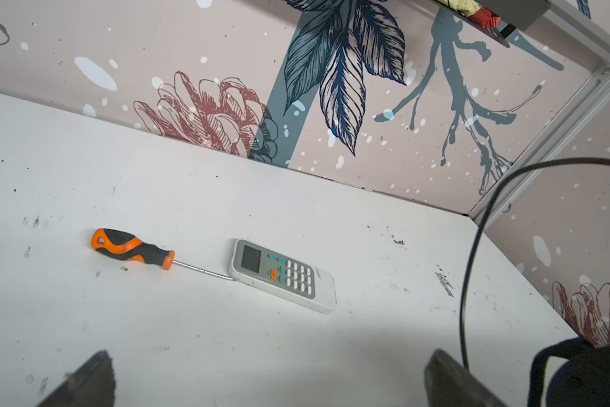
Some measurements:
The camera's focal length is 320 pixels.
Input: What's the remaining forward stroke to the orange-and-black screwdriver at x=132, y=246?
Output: 19.8 cm
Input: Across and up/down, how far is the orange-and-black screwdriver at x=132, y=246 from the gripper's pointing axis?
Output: 13.1 cm to the left, then 10.9 cm down
